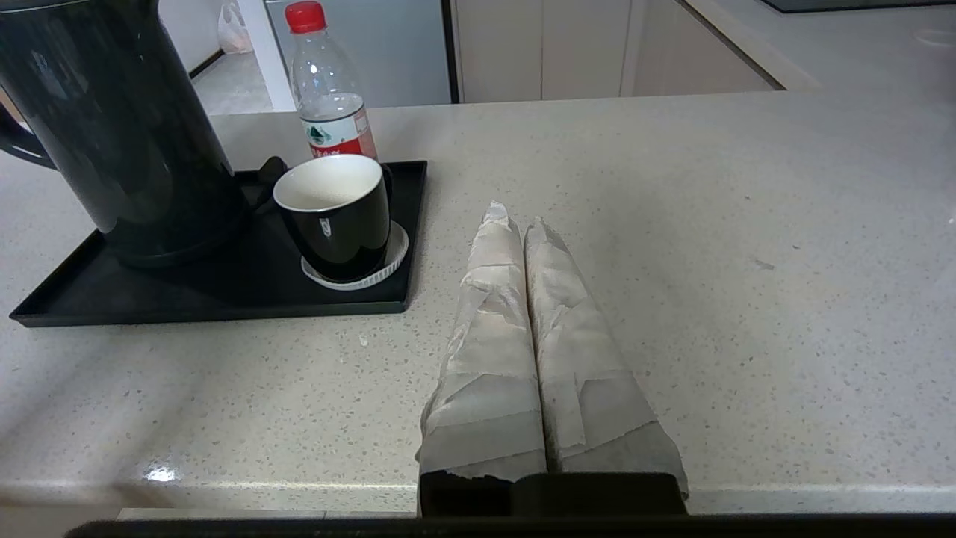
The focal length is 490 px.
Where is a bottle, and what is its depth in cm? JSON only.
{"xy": [328, 90], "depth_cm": 44.0}
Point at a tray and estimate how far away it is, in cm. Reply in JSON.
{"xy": [225, 299], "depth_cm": 43.7}
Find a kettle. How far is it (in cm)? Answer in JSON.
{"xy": [113, 127], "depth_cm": 39.7}
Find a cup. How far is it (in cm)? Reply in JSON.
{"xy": [336, 213], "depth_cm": 37.3}
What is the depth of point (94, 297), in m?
0.45
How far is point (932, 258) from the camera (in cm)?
43.2
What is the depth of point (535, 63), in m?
1.78
